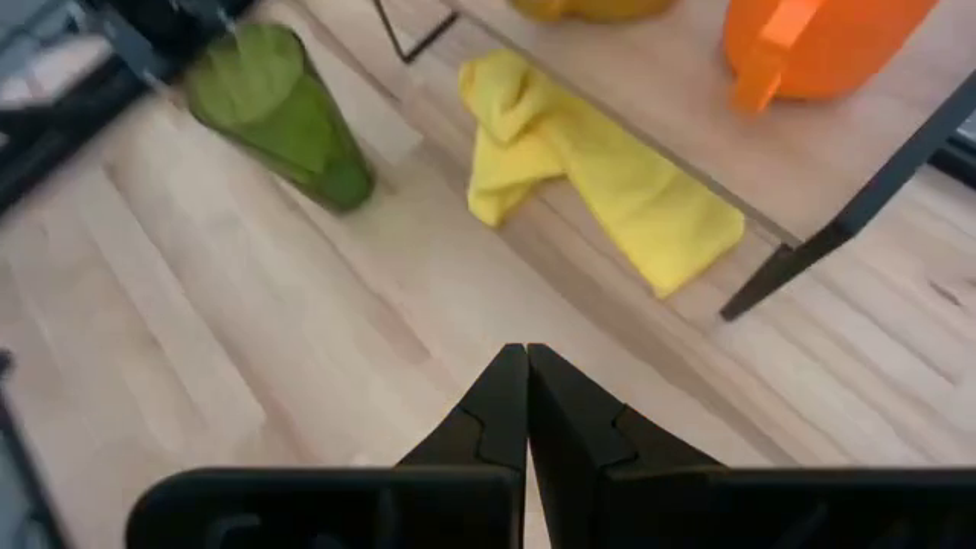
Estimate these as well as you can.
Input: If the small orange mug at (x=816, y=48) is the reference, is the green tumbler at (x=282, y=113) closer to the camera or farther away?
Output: farther
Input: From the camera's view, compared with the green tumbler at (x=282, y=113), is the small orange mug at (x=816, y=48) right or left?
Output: right
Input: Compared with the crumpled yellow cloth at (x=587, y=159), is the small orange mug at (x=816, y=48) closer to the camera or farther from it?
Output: closer
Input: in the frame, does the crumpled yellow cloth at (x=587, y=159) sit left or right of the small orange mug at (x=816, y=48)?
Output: left
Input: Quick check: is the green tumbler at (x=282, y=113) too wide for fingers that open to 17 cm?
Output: no
